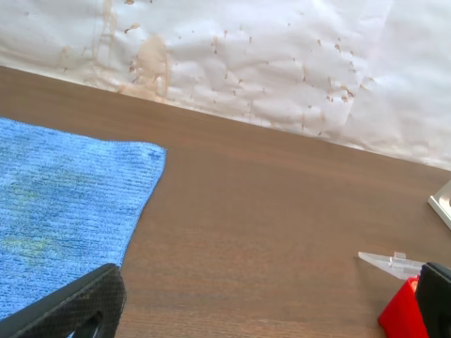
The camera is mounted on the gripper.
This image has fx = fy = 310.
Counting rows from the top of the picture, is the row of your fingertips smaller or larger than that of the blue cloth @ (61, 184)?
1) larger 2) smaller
1
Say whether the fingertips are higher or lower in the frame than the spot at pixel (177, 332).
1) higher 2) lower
1
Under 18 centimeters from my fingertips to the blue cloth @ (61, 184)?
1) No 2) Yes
1
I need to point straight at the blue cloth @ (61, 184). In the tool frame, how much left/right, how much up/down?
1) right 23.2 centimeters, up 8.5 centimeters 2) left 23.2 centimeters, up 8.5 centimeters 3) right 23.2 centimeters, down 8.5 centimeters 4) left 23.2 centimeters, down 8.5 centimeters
4
